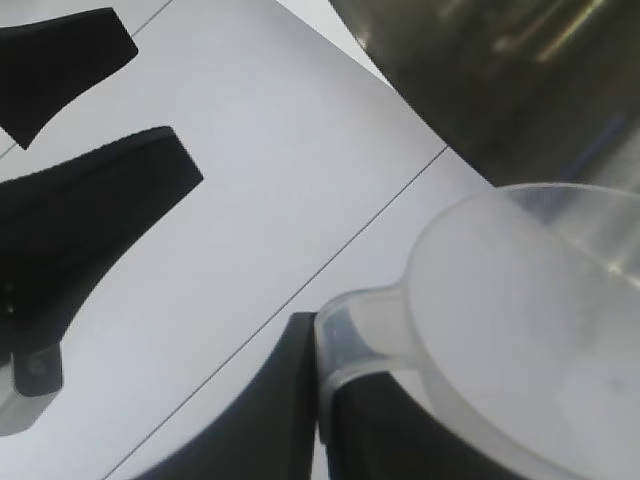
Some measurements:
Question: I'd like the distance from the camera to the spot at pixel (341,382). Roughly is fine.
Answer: 9 cm

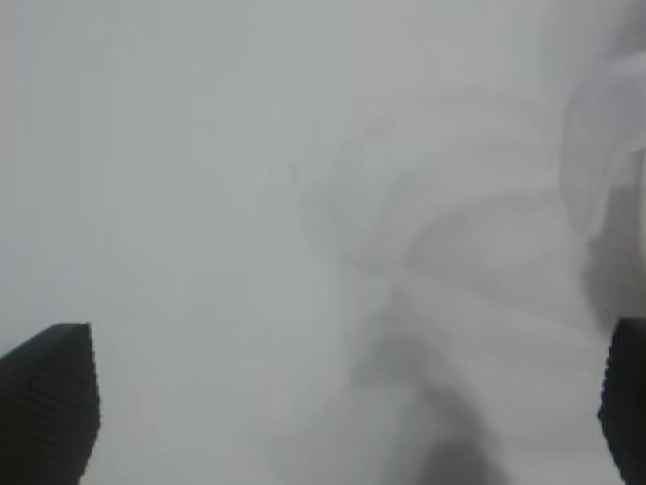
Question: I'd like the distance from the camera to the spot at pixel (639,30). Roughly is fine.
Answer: 23 cm

